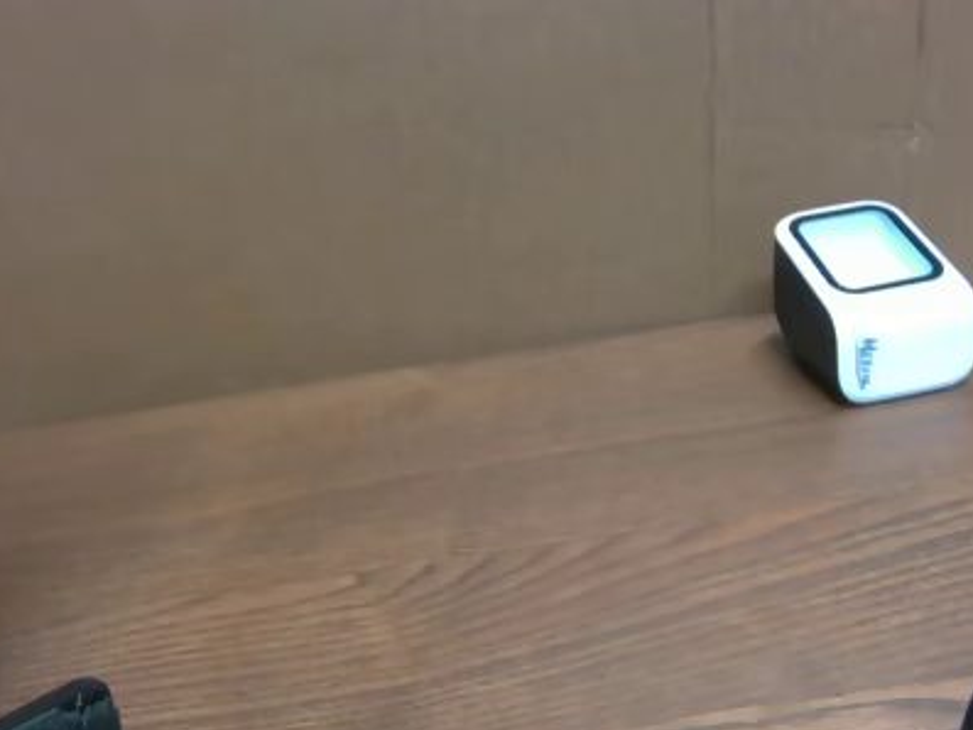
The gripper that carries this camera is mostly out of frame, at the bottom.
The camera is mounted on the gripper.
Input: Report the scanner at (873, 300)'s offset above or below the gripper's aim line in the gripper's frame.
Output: 5.6 cm down
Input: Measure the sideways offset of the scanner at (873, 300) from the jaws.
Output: 20.2 cm to the right
